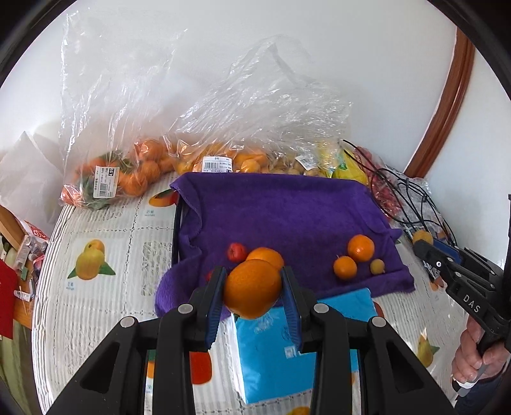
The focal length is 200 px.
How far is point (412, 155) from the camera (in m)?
0.497
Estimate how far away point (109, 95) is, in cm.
17.2
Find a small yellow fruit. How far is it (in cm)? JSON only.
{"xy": [377, 266], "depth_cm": 25.2}
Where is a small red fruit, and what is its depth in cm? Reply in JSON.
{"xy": [236, 252], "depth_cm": 23.2}
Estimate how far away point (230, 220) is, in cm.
28.6
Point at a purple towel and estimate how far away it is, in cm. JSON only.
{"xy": [287, 211], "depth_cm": 31.7}
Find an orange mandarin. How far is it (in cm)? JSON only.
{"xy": [252, 289], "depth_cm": 9.5}
